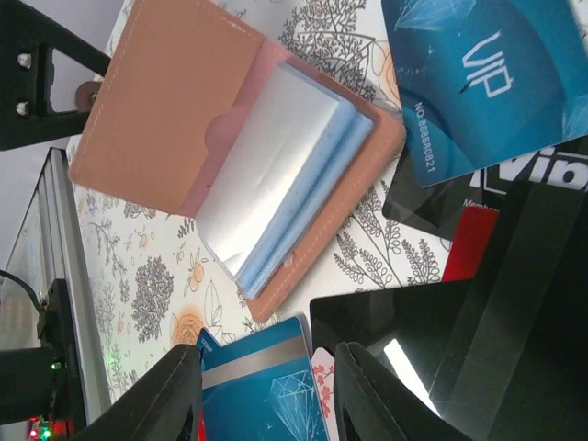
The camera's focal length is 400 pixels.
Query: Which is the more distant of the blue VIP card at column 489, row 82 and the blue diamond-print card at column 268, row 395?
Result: That would be the blue diamond-print card.
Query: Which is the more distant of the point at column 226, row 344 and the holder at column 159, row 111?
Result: That would be the point at column 226, row 344.
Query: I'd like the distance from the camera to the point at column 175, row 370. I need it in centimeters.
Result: It's about 7.4 centimeters away.
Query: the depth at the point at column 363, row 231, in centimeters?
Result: Depth: 15.7 centimeters.
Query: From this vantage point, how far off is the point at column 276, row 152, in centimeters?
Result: 16.4 centimeters or so.
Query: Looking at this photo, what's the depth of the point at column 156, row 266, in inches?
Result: The camera is 10.7 inches from the point at column 156, row 266.
